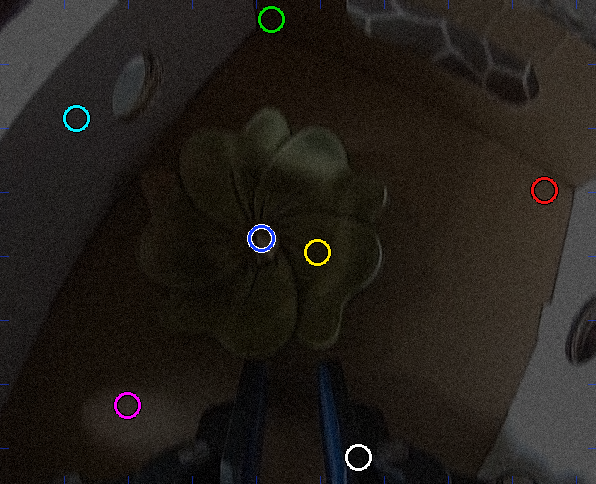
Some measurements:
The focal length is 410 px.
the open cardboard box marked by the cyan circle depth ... 0.105 m.
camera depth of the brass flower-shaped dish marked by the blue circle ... 0.136 m.
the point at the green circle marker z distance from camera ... 0.158 m.
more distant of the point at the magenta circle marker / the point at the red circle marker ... The point at the red circle marker.
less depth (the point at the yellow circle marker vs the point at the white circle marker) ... The point at the white circle marker.
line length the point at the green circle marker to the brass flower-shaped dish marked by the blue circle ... 0.097 m.
